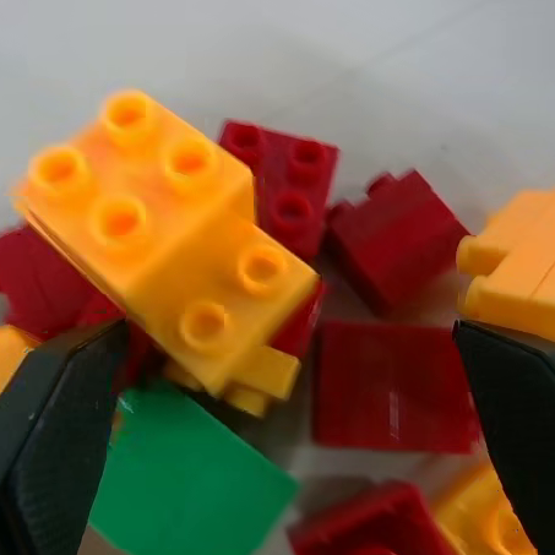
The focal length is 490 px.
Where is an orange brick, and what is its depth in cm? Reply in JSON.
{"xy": [172, 233], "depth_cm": 8.7}
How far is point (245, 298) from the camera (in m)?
0.096
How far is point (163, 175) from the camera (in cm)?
9.1
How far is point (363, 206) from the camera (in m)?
0.130
